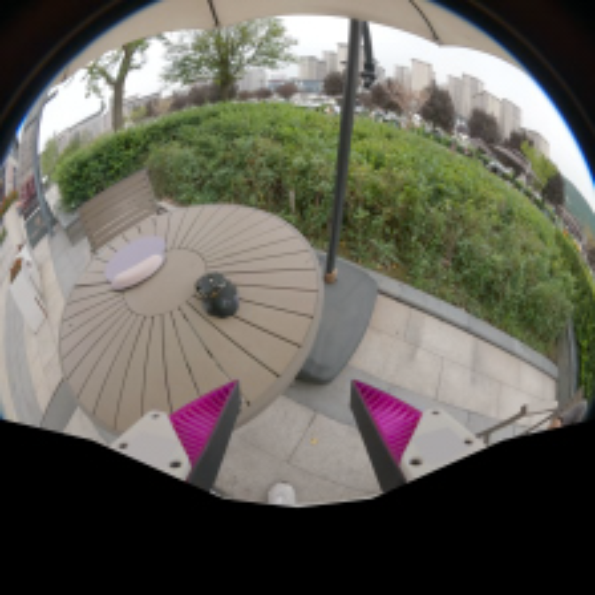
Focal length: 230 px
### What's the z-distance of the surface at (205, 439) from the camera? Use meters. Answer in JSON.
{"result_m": 0.085}

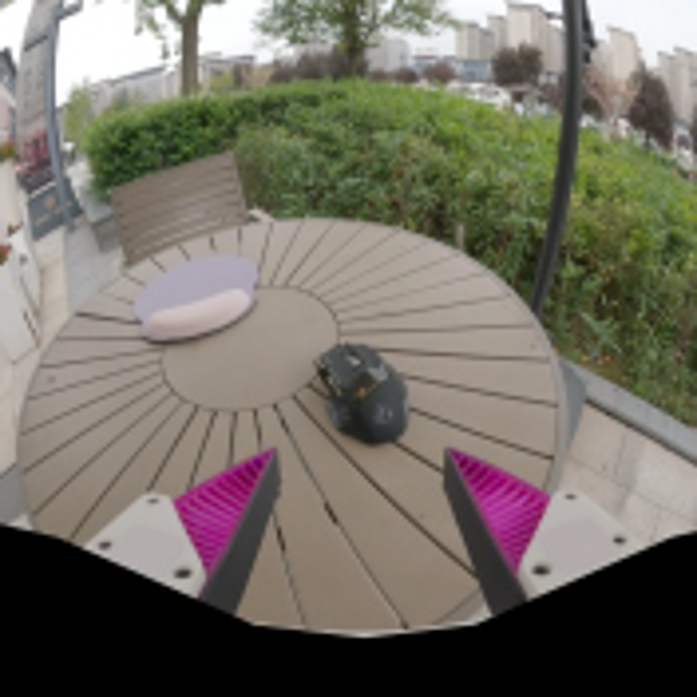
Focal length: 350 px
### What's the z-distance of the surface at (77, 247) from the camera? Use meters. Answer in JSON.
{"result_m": 2.693}

